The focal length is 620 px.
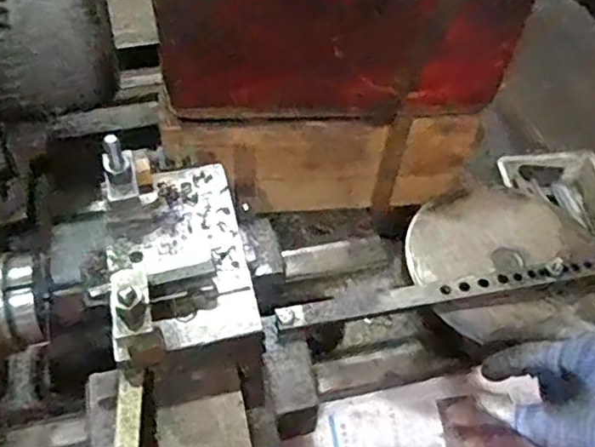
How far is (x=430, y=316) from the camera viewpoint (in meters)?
0.561

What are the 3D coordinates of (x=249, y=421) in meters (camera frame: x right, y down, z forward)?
(-0.037, 0.152, 0.477)

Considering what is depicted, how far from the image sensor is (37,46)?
24.72 inches

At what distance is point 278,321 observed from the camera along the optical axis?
53.3 centimetres

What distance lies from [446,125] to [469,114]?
0.026m

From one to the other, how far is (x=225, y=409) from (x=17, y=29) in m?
0.437

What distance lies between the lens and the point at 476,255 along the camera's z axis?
59.5cm

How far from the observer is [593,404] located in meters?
0.372

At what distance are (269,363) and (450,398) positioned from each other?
202 millimetres

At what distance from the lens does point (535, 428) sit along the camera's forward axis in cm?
38.0

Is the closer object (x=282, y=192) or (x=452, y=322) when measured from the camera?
(x=452, y=322)

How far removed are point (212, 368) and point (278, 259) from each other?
0.127 metres

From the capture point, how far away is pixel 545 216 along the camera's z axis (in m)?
0.632

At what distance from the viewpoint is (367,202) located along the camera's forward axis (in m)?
0.782

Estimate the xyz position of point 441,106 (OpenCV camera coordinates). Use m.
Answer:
(0.152, -0.125, 0.661)

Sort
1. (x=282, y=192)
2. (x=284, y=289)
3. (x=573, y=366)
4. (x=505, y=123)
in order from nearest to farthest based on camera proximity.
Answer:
1. (x=573, y=366)
2. (x=284, y=289)
3. (x=282, y=192)
4. (x=505, y=123)

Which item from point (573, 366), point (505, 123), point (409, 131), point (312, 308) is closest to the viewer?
point (573, 366)

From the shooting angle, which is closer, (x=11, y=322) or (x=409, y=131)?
(x=11, y=322)

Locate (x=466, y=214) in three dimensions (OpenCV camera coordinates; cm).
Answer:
(16.7, -1.0, 62.2)

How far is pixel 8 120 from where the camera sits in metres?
0.703

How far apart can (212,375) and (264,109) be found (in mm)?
289

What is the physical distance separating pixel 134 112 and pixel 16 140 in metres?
0.230

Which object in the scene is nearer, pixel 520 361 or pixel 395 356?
pixel 520 361
